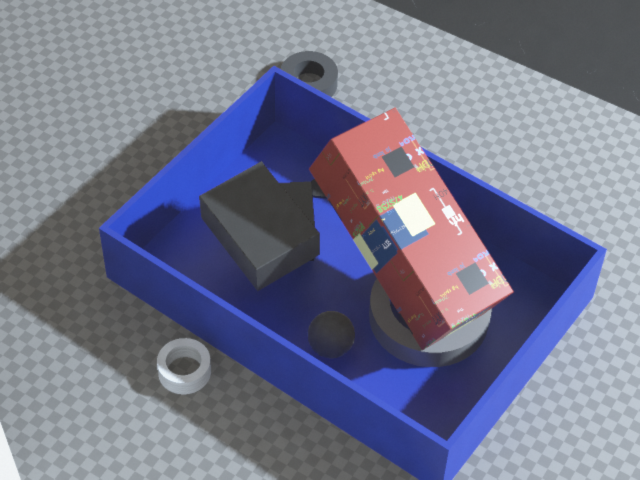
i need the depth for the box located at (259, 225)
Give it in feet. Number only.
4.3
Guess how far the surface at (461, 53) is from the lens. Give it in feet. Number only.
5.2
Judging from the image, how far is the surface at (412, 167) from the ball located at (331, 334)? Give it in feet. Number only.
0.5
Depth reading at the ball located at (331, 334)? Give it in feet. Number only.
4.2
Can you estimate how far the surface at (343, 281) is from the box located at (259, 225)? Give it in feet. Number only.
0.4
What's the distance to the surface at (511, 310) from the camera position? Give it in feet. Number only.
4.5
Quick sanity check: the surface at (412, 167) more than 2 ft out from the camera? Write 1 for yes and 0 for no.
1
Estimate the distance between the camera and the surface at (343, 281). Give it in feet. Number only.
4.5
